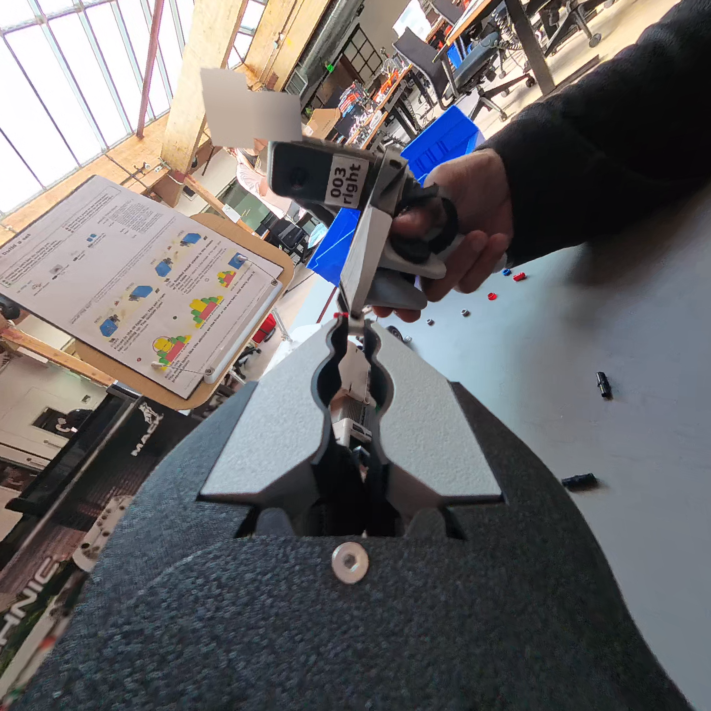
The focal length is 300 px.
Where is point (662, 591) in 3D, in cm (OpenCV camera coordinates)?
(13.2, 10.1, 12.8)

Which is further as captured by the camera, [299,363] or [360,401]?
[360,401]

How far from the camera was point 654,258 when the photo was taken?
8.30 inches

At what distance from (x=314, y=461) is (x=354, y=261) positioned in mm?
117

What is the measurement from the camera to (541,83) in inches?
83.19

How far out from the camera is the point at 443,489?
65mm

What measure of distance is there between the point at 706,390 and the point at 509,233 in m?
0.160

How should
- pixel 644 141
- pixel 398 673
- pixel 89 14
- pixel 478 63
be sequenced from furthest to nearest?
pixel 89 14 > pixel 478 63 > pixel 644 141 > pixel 398 673

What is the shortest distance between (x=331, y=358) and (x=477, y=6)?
296.0cm

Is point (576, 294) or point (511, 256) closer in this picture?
point (576, 294)

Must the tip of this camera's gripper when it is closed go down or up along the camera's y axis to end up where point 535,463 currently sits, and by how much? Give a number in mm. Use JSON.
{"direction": "down", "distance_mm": 40}

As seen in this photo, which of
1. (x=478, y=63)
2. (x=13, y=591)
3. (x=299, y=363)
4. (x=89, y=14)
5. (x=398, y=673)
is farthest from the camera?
(x=89, y=14)

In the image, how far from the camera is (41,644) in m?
0.281

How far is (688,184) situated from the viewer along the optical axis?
221 millimetres

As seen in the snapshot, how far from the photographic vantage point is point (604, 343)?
0.202m

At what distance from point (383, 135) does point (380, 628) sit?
14.604ft

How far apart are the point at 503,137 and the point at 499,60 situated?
4398 millimetres

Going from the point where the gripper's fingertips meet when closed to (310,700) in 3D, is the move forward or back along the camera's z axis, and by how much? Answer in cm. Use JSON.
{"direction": "back", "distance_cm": 11.6}

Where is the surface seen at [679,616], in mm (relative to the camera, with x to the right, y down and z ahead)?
(132, 106, 121)

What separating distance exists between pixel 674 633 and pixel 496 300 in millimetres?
245

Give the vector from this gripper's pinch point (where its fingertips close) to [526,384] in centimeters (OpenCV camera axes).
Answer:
(13.0, 3.6, 7.4)

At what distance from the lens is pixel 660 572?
5.17 inches

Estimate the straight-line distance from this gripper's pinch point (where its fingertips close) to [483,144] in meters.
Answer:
0.210

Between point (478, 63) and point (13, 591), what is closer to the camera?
point (13, 591)

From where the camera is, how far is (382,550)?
51 mm

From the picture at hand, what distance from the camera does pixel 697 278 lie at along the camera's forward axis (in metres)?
0.185

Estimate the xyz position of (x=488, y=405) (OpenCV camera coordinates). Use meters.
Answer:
(0.107, 0.040, 0.239)
